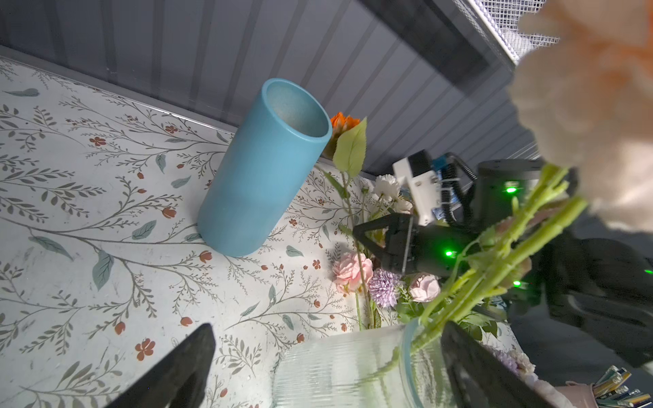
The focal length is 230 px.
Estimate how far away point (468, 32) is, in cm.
41.2
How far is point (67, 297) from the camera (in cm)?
21.9
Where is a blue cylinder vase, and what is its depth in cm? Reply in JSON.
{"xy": [282, 136], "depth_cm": 18.5}
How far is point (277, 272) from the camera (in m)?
0.348
